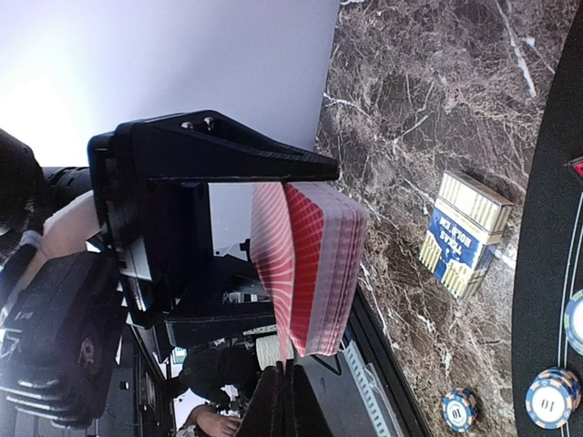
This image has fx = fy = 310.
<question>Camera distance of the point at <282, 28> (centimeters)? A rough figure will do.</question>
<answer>The point at <282, 28> sits about 47 cm away.</answer>
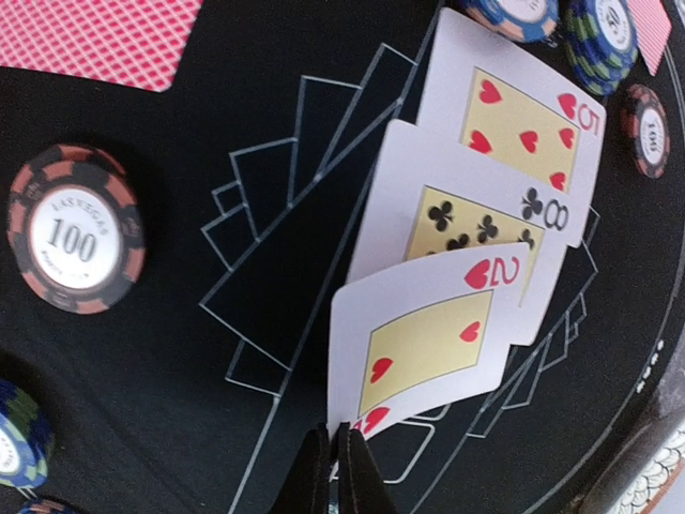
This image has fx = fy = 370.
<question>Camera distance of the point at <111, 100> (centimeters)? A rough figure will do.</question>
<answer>The point at <111, 100> sits about 8 cm away.</answer>
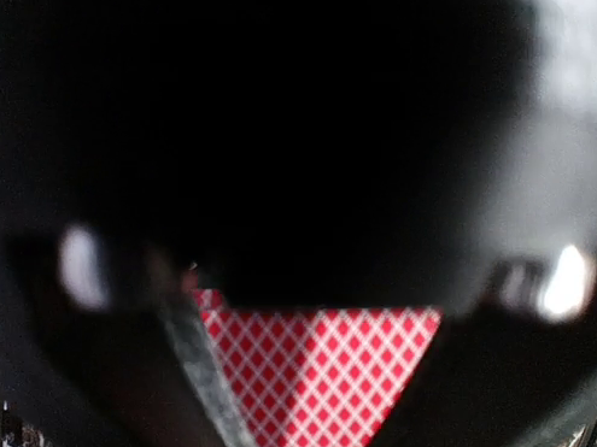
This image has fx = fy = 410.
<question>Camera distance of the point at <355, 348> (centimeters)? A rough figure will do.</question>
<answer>The point at <355, 348> sits about 7 cm away.</answer>
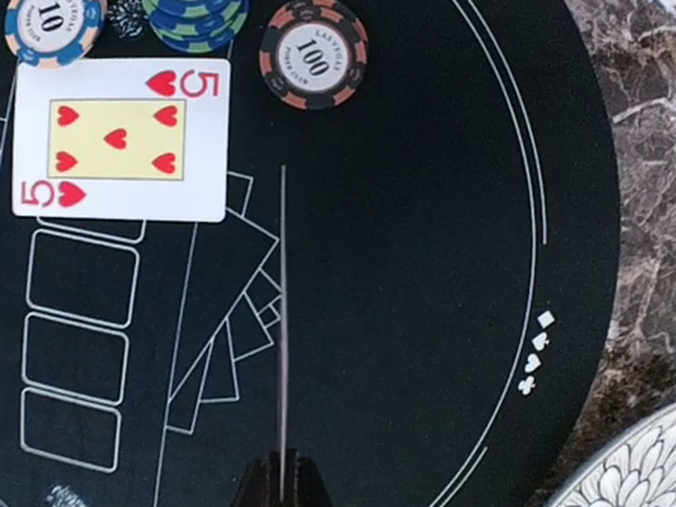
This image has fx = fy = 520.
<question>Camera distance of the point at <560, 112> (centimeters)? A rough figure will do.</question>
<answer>The point at <560, 112> sits about 21 cm away.</answer>
